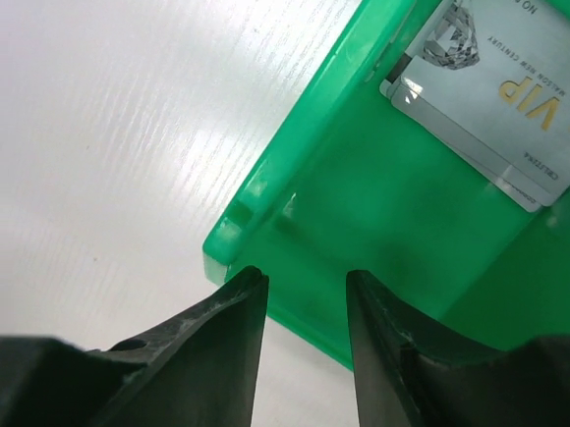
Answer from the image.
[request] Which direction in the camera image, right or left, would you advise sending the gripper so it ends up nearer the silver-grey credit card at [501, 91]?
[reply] Right
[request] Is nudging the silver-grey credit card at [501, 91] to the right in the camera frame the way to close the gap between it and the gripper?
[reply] No
